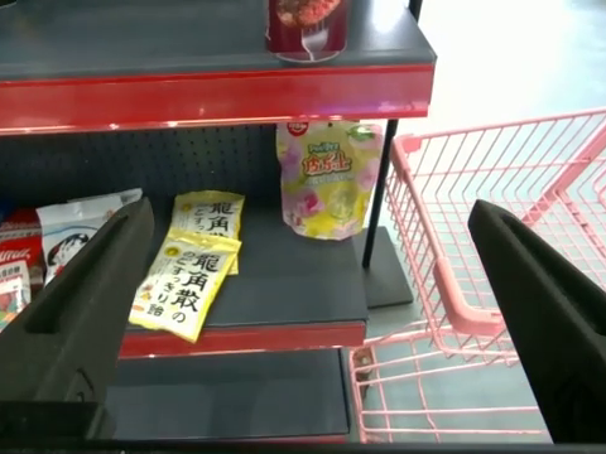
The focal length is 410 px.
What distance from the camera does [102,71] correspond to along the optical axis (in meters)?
0.303

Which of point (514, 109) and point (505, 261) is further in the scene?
point (514, 109)

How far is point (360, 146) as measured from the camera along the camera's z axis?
662mm

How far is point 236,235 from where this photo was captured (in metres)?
0.715

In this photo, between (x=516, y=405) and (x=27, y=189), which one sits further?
(x=516, y=405)

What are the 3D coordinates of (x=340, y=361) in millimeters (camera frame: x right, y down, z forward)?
(86, 320, 995)

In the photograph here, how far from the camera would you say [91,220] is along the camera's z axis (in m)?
0.689

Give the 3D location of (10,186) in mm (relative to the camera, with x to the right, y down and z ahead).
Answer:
(-552, -77, 752)

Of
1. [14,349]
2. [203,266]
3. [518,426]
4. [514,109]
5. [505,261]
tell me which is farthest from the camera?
[514,109]

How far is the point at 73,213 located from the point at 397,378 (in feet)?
2.584

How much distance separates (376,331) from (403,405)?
20.9 cm

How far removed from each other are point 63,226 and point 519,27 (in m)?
2.565

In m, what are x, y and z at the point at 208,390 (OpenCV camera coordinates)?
(-0.216, 0.375, 0.940)

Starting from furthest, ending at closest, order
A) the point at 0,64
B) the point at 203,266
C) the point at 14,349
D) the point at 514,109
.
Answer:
1. the point at 514,109
2. the point at 203,266
3. the point at 0,64
4. the point at 14,349

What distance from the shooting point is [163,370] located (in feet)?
3.167

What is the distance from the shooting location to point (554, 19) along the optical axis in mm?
2430

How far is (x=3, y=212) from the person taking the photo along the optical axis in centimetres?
75.3

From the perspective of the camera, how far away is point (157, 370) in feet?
3.165

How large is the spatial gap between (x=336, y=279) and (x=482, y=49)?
202.2 centimetres

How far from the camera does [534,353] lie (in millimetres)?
97

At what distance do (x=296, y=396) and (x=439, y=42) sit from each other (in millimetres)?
2035

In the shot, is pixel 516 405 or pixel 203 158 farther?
pixel 516 405

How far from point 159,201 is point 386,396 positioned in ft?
2.297
